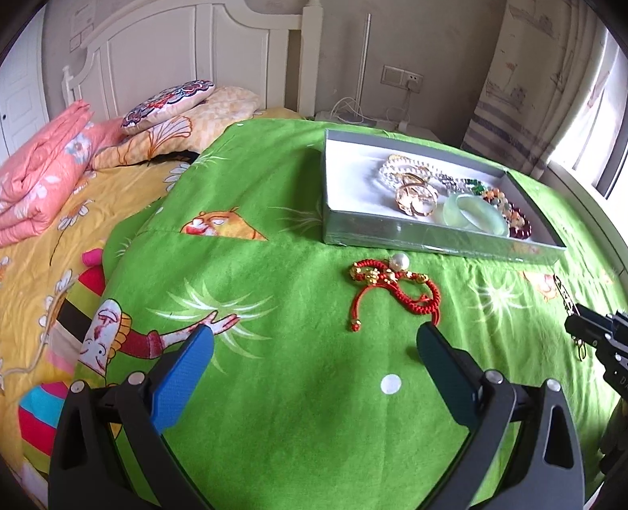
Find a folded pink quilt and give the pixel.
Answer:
[40, 170]

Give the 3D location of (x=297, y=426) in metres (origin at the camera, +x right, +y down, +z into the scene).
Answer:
(-0.008, 0.086, 0.101)

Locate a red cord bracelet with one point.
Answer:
[397,290]

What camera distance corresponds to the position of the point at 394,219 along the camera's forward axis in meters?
0.161

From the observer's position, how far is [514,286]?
0.170 m

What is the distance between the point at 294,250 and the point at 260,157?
155mm

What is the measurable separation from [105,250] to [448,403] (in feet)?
1.505

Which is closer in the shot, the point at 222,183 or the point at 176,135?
the point at 222,183

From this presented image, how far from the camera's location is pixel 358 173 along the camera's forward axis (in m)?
0.257

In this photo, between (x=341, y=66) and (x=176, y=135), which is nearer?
(x=176, y=135)

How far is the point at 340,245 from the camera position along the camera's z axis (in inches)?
7.26

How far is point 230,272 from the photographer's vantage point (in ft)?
0.527

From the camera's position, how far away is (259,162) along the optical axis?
26.5 cm

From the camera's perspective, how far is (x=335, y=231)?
173 millimetres

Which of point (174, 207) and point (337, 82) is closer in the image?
point (174, 207)

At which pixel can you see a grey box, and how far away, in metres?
(437, 234), 0.169 metres

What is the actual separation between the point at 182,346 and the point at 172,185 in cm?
56.6

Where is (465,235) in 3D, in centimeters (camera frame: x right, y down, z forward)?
(11.9, -1.5, 16.7)

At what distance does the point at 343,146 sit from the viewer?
283 millimetres

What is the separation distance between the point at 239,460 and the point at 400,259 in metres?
0.160
